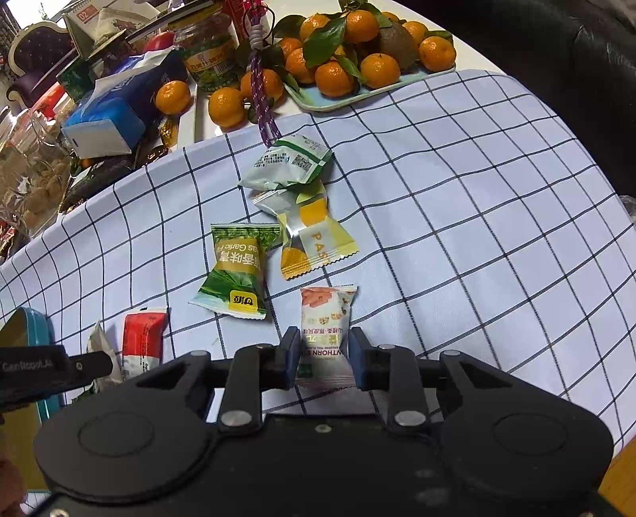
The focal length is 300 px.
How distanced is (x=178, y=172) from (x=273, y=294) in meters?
0.15

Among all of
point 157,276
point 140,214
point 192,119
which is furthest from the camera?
point 192,119

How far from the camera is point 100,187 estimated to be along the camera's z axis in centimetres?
26.0

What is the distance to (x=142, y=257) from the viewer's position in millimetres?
230

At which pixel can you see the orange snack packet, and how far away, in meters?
(326, 317), 0.169 meters

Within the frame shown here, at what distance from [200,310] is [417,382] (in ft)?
0.57

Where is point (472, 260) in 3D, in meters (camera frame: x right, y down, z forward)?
(0.099, -0.001, 0.182)

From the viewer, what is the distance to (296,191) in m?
0.21

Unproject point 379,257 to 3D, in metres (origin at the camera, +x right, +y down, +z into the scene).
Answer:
(0.035, -0.003, 0.192)

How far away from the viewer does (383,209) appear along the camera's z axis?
8.18 inches

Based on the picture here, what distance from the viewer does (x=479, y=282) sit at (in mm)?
175

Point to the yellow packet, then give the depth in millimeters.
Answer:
(313, 247), 196 millimeters

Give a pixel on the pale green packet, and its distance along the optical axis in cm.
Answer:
(288, 168), 19.7 cm

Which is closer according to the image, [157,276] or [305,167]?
[305,167]

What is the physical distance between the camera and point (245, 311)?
0.592 ft

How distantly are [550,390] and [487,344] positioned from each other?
59 millimetres

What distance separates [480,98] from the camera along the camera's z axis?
239 mm

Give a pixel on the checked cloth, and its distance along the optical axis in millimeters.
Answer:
(456,223), 194 millimeters

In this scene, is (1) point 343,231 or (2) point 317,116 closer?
(1) point 343,231

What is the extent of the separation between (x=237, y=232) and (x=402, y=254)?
11.4 centimetres

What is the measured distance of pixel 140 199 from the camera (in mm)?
239
